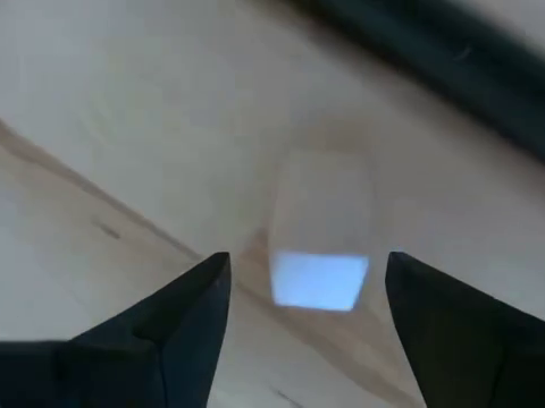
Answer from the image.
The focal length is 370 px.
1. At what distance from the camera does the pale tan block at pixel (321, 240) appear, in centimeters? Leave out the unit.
13.2
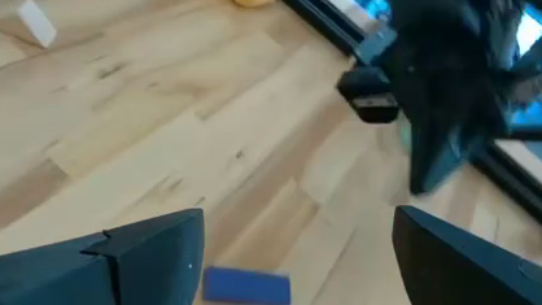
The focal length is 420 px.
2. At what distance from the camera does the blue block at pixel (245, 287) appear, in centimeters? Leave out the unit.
34.6
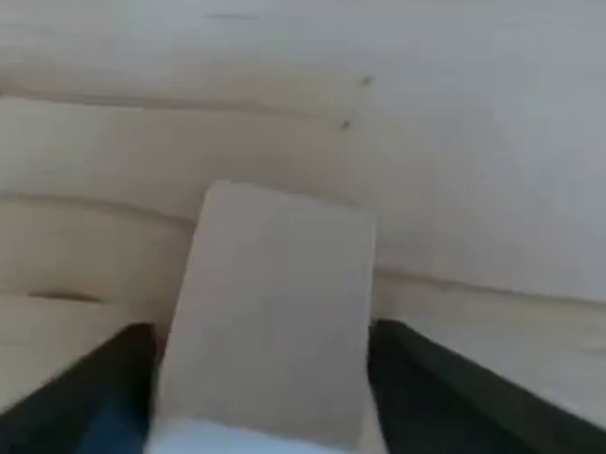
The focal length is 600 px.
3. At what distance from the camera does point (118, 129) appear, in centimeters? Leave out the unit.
9.4
